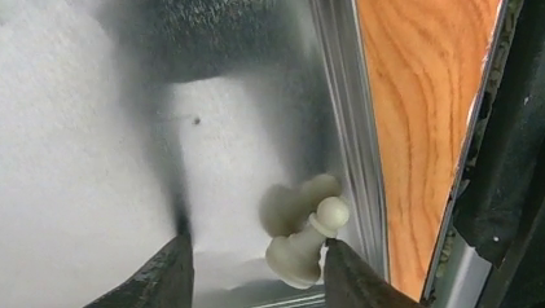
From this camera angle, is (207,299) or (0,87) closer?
(0,87)

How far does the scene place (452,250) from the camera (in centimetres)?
17.2

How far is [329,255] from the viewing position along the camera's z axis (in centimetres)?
12.9

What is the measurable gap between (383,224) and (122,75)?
80 mm

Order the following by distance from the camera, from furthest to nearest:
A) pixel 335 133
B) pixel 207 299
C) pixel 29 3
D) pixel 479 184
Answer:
1. pixel 207 299
2. pixel 479 184
3. pixel 335 133
4. pixel 29 3

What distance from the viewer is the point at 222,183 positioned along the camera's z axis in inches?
5.35

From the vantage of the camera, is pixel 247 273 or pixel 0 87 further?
pixel 247 273

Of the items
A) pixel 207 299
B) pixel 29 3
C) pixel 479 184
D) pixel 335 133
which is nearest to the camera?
pixel 29 3

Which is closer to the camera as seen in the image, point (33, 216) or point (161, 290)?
point (161, 290)

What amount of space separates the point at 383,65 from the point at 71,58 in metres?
0.062

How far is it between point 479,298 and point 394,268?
4.1cm

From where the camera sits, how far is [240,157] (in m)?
0.130

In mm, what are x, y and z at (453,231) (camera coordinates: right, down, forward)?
(53, 23, 165)

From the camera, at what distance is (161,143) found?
12.6 centimetres

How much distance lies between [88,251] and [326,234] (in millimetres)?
66

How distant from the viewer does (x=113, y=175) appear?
5.19 inches

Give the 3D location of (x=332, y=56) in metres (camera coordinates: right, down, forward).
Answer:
(0.012, -0.019, 0.113)

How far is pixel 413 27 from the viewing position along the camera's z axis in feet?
0.363

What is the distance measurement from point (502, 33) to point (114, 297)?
93 mm

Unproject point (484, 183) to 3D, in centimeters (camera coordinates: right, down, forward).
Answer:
(5.6, 0.8, 14.8)

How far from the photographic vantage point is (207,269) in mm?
163

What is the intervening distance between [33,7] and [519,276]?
155 millimetres

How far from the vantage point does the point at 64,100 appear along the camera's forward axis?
11.4 cm
